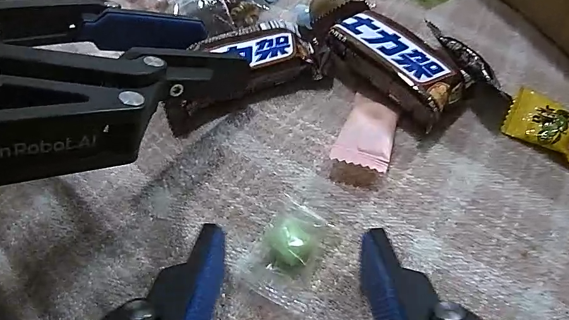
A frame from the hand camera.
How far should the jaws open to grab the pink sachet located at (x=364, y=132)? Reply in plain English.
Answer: Probably around 0.8 inches.
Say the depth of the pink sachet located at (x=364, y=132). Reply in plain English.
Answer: 6.0 inches from the camera.
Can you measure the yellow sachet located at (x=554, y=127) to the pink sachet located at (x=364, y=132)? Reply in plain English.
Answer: They're about 3.4 inches apart.
